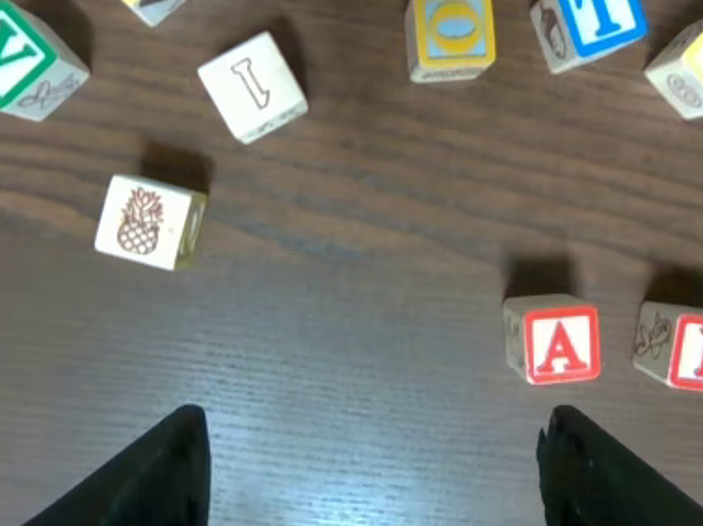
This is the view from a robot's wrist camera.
To slide the cube at pixel [586, 15] away from the centre of the photo, which side of it should you push on, left or right?
left
Which direction, right or left in the image, do you nudge the pineapple block at pixel [149, 225] to move it farther from the cube at pixel [586, 15]?
left
Would lifting the pineapple block at pixel [149, 225] straight up in the picture leave it on the left side of the image?
yes
